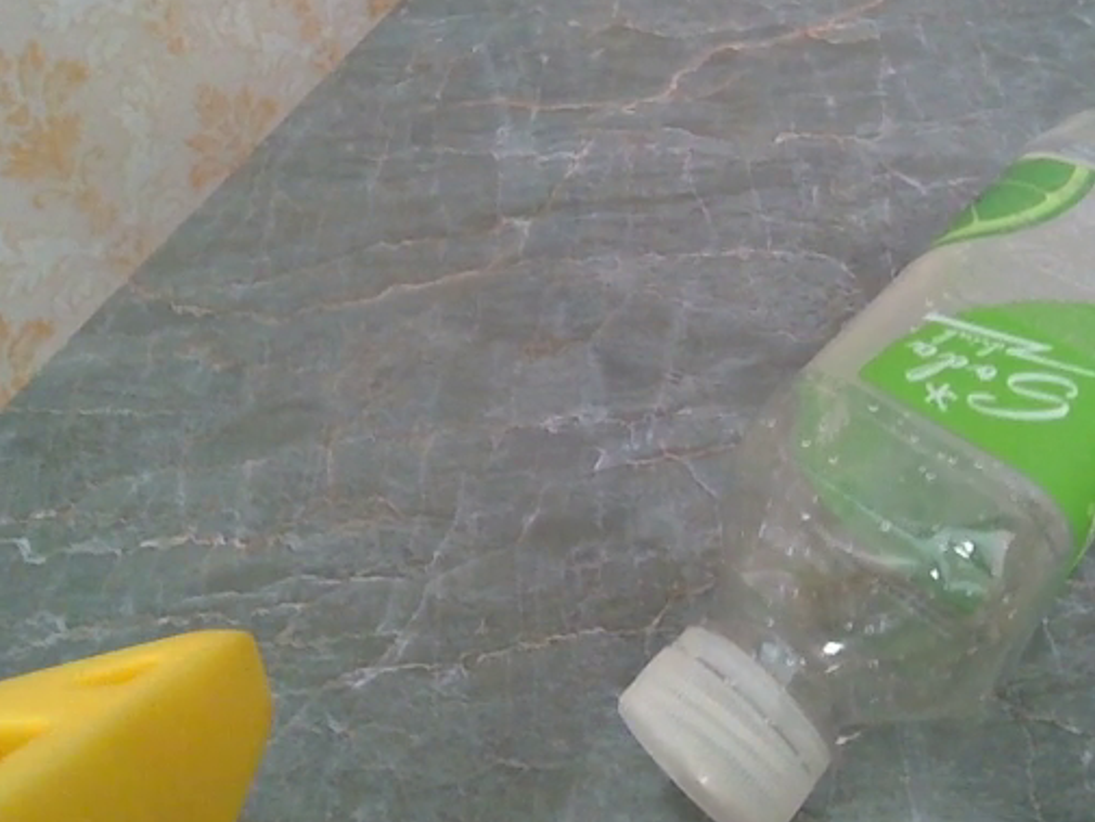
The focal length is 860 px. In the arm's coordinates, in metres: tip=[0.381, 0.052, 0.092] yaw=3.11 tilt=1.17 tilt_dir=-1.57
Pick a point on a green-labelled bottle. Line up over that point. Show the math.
Green-labelled bottle: pixel (1013, 465)
Spot straight below the gripper: (712, 777)
Gap right in the image ≈ 0.050 m
Gap up in the image ≈ 0.040 m
Image right, in the arm's axes = (cos(yaw), sin(yaw)) = (cos(3.11), sin(3.11)) = (-1.000, 0.032)
Image up, in the arm's axes = (-sin(yaw), cos(yaw)) = (-0.032, -1.000)
Move = gap right · image right + gap up · image up = 0.050 · (-1.000, 0.032) + 0.040 · (-0.032, -1.000) = (-0.051, -0.038) m
Goal = tip + move = (0.381, 0.052) + (-0.051, -0.038) = (0.330, 0.014) m
Length of the move = √((-0.051)² + (-0.038)²) = 0.064 m
Already lined up (within 0.02 m)? 0.064 ≥ 0.02, so no
